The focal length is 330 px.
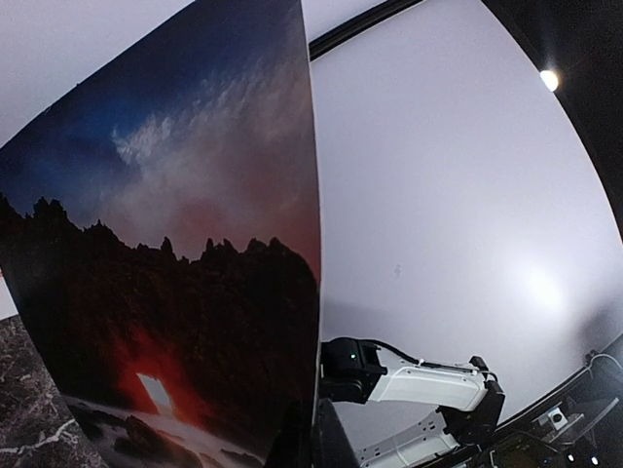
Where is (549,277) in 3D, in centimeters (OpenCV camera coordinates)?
(56.0, 9.5, 61.2)

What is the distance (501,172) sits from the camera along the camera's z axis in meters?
0.625

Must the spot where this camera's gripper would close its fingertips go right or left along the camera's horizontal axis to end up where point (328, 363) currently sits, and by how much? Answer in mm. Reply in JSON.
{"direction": "right", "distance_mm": 29}

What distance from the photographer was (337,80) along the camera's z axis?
682 millimetres

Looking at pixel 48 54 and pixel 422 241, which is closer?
pixel 48 54

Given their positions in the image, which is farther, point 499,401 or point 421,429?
point 421,429

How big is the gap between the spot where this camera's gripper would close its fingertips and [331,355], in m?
0.320

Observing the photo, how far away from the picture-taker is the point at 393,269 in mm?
684

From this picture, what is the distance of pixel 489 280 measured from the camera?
0.644m

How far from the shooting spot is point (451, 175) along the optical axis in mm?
649

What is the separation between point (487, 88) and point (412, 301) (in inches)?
19.85

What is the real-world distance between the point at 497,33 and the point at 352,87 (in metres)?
0.392

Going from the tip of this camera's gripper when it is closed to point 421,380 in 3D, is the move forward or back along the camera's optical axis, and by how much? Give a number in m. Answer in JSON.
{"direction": "forward", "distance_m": 0.298}

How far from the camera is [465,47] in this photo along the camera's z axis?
2.029 feet

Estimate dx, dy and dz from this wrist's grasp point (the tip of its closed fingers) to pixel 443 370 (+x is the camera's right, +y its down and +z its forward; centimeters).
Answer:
(19.5, 13.5, 32.5)

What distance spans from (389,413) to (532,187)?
2.004 ft

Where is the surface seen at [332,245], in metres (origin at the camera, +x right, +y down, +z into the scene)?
(0.062, 0.021, 0.705)

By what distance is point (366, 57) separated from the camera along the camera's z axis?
0.666 metres

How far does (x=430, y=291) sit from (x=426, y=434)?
0.309 m

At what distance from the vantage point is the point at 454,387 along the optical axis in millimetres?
396

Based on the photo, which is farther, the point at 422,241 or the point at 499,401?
the point at 422,241

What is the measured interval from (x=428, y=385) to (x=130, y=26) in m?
0.629

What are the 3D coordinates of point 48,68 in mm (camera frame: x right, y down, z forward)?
(-336, -219, 312)

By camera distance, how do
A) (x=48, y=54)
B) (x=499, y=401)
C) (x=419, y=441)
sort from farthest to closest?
1. (x=419, y=441)
2. (x=499, y=401)
3. (x=48, y=54)

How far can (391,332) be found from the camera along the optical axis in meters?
0.691

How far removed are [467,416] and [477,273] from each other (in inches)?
13.02

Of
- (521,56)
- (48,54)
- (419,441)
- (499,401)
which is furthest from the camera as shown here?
(521,56)
